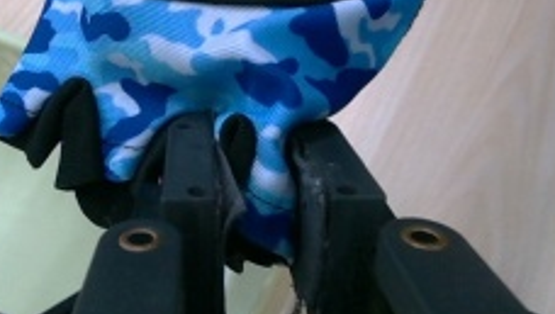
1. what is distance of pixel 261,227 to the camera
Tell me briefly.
Around 9.1 centimetres.
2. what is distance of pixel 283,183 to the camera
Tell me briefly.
Around 9.2 centimetres.
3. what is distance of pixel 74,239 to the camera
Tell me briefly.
Around 26.6 centimetres.
